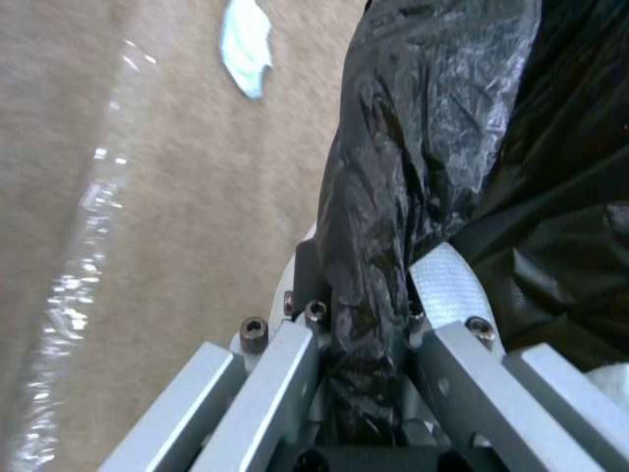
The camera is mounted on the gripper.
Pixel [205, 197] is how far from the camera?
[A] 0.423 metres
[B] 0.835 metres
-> A
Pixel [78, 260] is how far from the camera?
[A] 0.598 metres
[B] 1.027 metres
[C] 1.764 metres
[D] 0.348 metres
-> D
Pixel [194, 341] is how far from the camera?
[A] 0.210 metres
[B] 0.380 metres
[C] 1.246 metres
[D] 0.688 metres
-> B
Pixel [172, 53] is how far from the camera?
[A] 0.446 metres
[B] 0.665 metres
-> A
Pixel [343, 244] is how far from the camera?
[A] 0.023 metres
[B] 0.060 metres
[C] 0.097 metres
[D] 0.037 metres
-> C
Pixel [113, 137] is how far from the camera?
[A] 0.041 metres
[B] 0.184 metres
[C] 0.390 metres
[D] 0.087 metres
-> C
